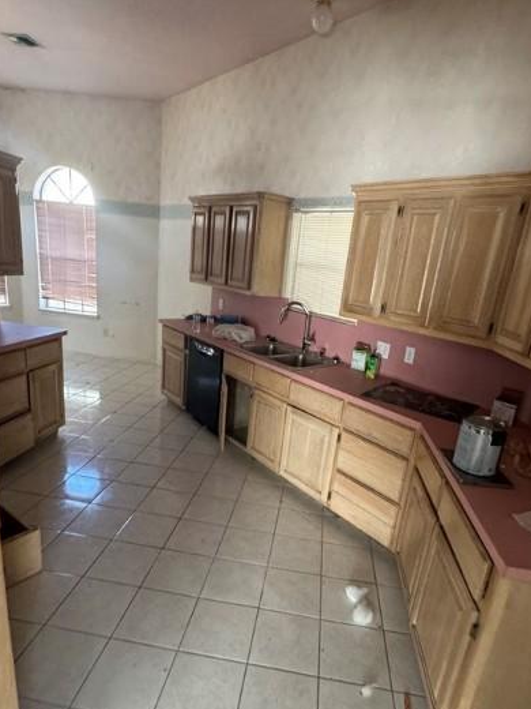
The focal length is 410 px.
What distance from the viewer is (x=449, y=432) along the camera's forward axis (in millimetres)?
2051

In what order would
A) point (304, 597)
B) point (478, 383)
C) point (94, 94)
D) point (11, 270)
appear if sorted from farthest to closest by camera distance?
point (94, 94) → point (11, 270) → point (478, 383) → point (304, 597)

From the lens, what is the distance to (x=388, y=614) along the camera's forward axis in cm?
202

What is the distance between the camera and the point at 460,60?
8.40 feet

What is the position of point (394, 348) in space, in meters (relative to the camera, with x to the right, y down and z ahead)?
(0.92, -0.02, 2.93)

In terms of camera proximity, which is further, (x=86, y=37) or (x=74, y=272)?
(x=74, y=272)

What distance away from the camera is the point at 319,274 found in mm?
3509

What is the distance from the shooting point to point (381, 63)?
3000mm

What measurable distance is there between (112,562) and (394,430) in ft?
5.70

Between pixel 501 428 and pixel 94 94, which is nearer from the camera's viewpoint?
pixel 501 428

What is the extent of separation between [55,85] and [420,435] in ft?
19.9

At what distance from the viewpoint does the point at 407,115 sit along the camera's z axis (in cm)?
285

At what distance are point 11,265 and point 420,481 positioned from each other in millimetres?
3457

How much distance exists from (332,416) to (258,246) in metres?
1.75

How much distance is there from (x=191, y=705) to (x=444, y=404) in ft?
6.53

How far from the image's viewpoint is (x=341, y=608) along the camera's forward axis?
203 centimetres

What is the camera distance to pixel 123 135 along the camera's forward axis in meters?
5.79

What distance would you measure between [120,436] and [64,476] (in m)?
0.76

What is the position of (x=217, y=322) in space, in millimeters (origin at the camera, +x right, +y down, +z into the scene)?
(-512, -312, 4545)

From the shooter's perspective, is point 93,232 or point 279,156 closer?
point 279,156

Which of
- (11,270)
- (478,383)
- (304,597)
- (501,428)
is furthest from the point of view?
(11,270)

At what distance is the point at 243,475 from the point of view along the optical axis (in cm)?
331

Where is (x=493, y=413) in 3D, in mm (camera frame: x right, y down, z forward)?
(1294, 348, 2283)
